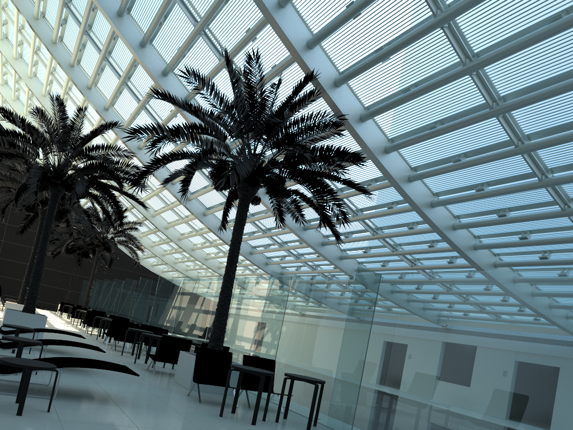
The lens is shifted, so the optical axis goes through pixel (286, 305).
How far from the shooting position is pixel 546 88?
8.05 metres

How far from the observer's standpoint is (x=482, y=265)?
43.7 feet

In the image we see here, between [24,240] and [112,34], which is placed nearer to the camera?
[112,34]

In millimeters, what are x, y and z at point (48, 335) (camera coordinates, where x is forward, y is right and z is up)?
(15192, -7397, -911)

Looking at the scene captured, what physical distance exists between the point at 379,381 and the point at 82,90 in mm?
18022

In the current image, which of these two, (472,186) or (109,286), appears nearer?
(472,186)

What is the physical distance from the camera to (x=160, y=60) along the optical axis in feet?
48.5

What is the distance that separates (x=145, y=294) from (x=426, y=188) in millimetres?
12427

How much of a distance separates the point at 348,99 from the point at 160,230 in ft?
60.4

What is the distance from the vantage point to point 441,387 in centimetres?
637

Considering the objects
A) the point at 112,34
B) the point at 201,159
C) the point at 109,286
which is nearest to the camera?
the point at 201,159

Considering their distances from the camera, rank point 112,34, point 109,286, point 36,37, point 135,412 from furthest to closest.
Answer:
1. point 109,286
2. point 36,37
3. point 112,34
4. point 135,412

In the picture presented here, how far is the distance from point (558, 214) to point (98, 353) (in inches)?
449

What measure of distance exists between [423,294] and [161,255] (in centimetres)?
2853

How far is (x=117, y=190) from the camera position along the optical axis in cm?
1450

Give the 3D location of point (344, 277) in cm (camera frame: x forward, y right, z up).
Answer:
(872, 104, 51)

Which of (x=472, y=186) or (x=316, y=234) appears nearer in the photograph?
(x=472, y=186)

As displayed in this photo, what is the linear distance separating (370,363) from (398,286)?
4.18 ft

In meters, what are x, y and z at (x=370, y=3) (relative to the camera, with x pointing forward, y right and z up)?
(8.67, 1.50, 5.37)

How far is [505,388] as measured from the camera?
5596 mm

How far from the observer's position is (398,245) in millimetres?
15893

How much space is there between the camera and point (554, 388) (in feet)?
16.8

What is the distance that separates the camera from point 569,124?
869 centimetres
